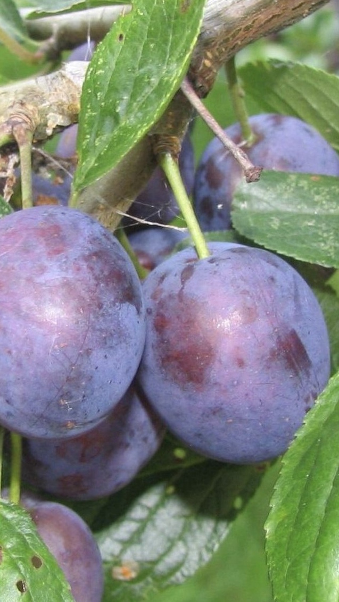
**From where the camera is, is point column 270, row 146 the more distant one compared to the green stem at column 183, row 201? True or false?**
true

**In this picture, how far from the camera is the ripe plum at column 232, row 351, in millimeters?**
229 mm

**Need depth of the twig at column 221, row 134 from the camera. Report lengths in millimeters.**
231 mm

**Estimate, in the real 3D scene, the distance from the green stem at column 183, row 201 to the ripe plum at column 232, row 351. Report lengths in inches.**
1.3 in

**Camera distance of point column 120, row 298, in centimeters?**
22.0 cm

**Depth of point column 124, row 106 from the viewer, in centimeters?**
23.2 cm

